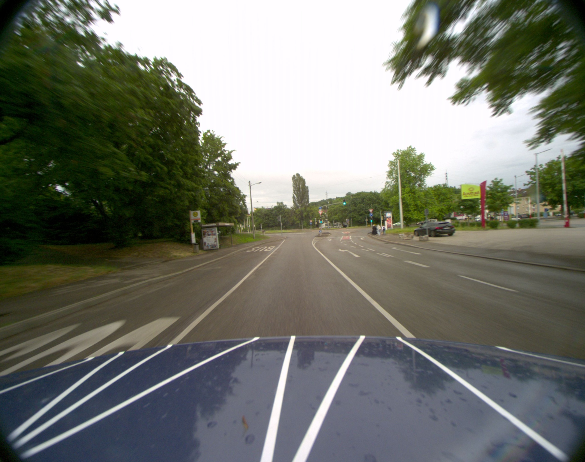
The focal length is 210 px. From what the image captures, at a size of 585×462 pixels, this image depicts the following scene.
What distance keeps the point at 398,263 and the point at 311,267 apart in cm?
376

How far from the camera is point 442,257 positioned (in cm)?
965

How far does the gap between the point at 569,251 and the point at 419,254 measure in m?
5.21

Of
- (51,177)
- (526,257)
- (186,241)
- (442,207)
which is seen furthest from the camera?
(442,207)

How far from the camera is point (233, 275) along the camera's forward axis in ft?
27.7

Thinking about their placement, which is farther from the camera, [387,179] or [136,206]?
[387,179]

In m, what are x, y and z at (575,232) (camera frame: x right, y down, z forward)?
(18.63, -0.07, 13.57)

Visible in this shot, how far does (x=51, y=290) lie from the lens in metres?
6.74

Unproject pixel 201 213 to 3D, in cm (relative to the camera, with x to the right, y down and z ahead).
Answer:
(-898, -194, 1998)

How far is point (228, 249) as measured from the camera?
19.6 m

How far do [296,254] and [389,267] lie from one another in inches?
271

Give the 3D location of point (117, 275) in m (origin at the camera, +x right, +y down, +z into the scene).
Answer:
(-7.70, 1.84, 8.98)

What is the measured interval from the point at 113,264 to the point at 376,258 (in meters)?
14.6

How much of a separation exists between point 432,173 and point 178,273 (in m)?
47.5

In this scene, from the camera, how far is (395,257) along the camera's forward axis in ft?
34.1

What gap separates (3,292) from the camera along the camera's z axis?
19.5 feet

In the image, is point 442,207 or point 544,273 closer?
point 544,273

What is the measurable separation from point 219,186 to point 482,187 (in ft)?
98.3

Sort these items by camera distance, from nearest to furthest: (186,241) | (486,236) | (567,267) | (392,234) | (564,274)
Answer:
(564,274), (567,267), (486,236), (186,241), (392,234)

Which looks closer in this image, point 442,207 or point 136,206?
point 136,206

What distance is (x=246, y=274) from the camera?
8.48 m

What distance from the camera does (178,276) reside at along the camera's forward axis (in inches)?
330

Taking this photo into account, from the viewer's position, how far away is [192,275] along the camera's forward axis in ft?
29.1
